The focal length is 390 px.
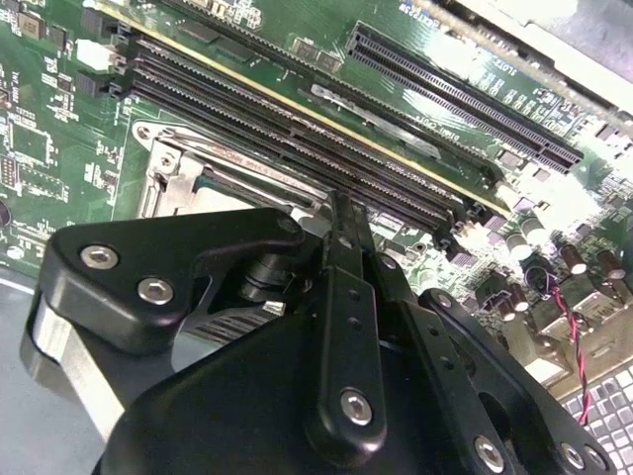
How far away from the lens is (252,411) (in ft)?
0.210

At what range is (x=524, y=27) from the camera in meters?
0.062

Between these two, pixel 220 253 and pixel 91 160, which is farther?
pixel 91 160

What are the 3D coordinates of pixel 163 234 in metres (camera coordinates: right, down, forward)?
(-0.034, 0.000, 0.087)

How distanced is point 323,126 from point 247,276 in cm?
6.7

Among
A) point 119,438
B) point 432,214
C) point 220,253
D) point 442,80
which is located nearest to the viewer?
point 119,438

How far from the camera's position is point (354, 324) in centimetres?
8.6

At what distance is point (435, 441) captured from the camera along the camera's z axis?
0.071m

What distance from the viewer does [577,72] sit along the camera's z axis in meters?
0.065

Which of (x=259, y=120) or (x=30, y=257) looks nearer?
(x=259, y=120)

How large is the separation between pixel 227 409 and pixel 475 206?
11.9cm

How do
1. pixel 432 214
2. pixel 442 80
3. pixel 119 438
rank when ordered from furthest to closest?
pixel 432 214, pixel 442 80, pixel 119 438

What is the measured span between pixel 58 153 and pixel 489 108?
175mm

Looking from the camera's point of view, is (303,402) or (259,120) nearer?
(303,402)

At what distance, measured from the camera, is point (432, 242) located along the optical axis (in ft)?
0.539

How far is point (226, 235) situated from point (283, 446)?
5.3 cm

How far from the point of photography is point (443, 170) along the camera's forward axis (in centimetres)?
12.6

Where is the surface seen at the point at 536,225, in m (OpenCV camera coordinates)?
(0.091, -0.004, 0.160)

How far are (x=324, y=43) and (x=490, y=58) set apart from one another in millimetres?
56

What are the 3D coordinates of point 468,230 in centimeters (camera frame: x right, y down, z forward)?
(6.0, -0.2, 15.3)

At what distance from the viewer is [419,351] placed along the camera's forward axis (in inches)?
3.43

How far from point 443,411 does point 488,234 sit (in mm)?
115

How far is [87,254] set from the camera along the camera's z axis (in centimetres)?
7.2
